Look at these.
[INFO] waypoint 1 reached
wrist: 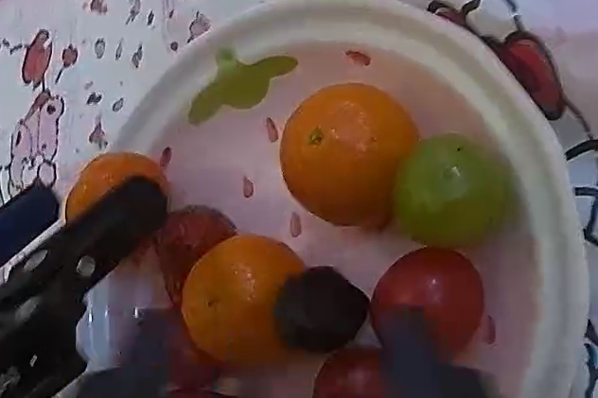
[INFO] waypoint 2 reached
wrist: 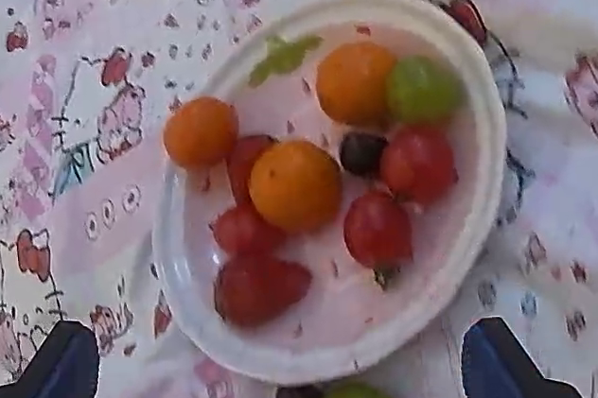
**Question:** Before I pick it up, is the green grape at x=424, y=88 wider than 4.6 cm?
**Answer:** nope

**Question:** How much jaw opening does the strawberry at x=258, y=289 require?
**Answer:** 4.3 cm

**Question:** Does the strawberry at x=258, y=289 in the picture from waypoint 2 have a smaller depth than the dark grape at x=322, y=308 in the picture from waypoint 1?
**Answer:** nope

